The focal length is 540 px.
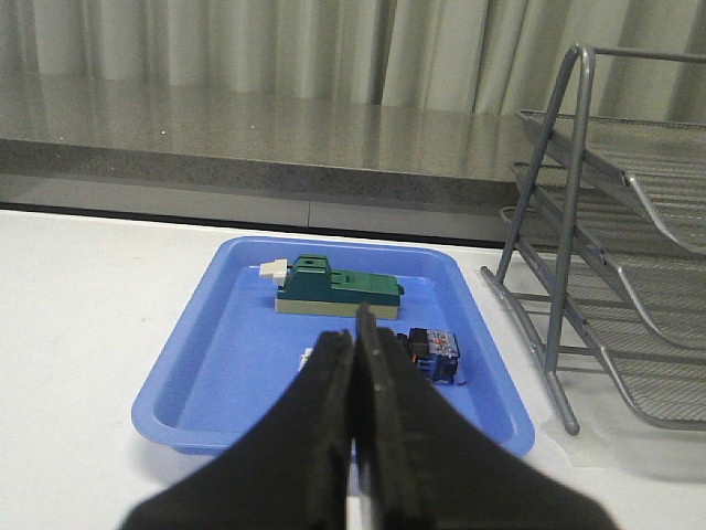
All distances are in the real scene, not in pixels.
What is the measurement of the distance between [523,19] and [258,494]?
1.354m

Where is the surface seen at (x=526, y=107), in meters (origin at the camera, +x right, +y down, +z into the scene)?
(0.421, -0.323, 1.323)

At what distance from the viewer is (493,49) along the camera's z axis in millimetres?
1262

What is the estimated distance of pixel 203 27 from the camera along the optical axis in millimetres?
1270

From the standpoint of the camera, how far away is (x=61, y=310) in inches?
19.89

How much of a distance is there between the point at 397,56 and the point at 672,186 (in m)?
0.886

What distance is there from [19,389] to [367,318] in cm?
38.2

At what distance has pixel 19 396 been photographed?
39.3cm

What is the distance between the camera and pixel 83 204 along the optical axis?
72.2 cm

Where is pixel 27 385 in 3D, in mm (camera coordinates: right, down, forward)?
(-242, 108, 404)

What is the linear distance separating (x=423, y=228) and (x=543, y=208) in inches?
9.49

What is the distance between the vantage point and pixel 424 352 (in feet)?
1.426

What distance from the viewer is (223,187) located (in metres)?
0.709

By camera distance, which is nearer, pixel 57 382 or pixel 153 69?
pixel 57 382

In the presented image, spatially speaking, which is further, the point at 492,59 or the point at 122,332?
the point at 492,59

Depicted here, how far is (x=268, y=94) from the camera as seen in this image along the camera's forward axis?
1301mm

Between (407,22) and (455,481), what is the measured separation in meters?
1.292

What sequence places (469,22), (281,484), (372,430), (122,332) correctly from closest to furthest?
(281,484) → (372,430) → (122,332) → (469,22)

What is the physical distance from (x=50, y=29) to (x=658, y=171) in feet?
4.113

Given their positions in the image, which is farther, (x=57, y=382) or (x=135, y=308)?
(x=135, y=308)

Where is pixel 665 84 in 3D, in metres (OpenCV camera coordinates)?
(0.729, -0.364, 1.275)

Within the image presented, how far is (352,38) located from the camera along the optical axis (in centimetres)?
126.5

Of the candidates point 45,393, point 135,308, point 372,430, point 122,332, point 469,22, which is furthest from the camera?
point 469,22
